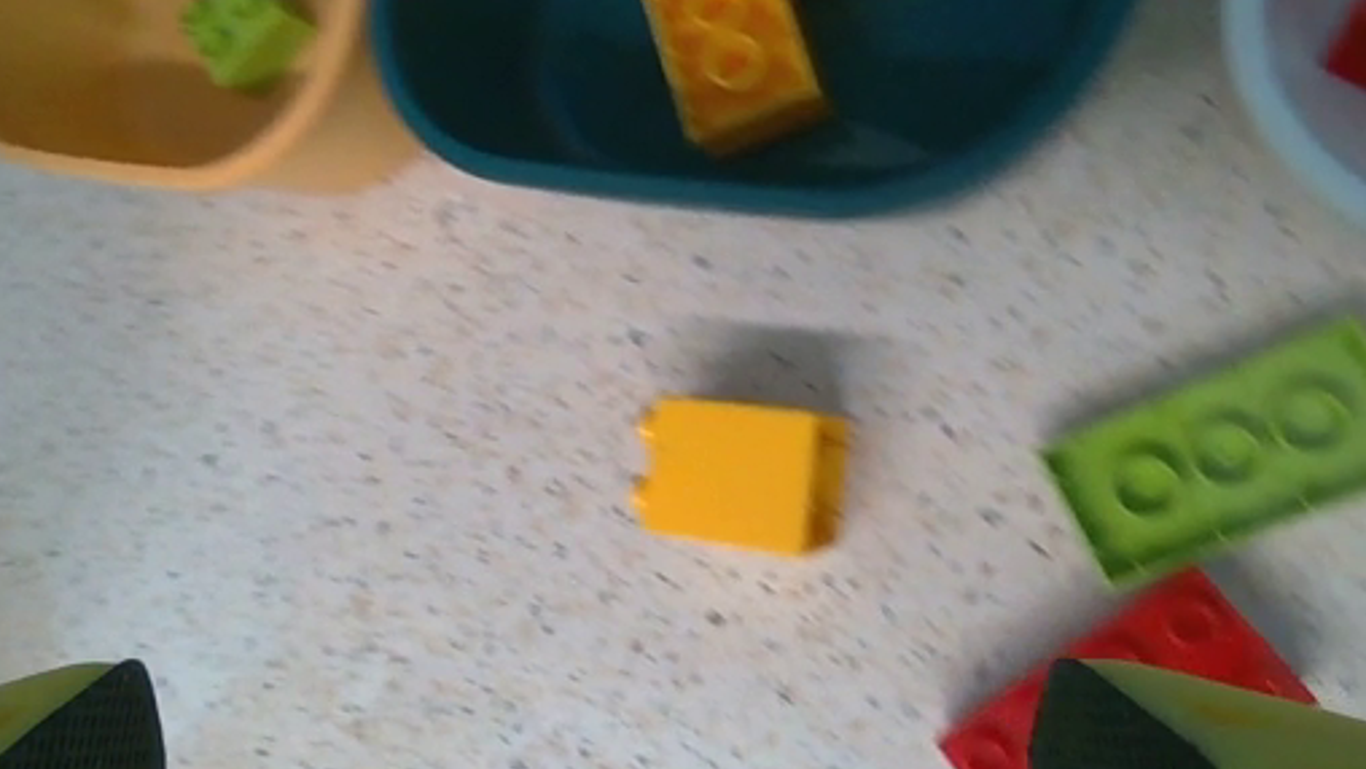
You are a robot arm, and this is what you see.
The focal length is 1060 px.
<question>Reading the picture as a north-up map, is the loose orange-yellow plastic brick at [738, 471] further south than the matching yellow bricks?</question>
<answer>yes</answer>
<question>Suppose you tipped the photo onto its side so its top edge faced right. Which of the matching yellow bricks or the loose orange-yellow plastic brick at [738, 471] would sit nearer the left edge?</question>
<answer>the loose orange-yellow plastic brick</answer>
